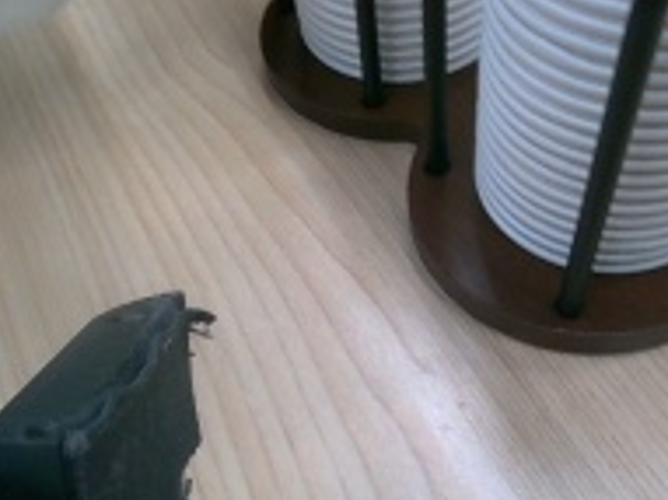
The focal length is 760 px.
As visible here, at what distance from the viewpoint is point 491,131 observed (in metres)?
0.201

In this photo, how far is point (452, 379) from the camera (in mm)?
206

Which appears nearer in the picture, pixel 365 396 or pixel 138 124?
pixel 365 396

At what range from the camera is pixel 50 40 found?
322mm

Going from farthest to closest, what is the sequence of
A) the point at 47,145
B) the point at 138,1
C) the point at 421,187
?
the point at 138,1 → the point at 47,145 → the point at 421,187

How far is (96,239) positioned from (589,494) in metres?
0.171

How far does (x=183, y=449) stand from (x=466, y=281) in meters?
0.132

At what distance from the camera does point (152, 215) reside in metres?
0.257

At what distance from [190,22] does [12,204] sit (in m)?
0.106

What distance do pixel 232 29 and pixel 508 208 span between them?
0.155 meters

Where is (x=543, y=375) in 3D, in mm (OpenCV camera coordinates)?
(58, 35, 203)

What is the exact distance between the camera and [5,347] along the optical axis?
0.761 ft

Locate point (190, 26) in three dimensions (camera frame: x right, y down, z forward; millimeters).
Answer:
(-57, -90, 317)

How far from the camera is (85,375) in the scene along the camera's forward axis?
79mm

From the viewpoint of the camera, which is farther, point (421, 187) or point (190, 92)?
point (190, 92)

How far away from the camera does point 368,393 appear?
0.207 m

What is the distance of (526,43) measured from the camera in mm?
168

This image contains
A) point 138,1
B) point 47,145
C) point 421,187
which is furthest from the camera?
point 138,1

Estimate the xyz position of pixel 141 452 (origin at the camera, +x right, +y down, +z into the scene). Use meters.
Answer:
(-0.020, 0.022, 0.081)

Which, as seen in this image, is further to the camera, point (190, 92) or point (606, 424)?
point (190, 92)

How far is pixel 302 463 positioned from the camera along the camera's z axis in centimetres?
19.7

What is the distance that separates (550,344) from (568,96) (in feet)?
0.232

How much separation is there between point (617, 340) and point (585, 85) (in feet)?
0.242
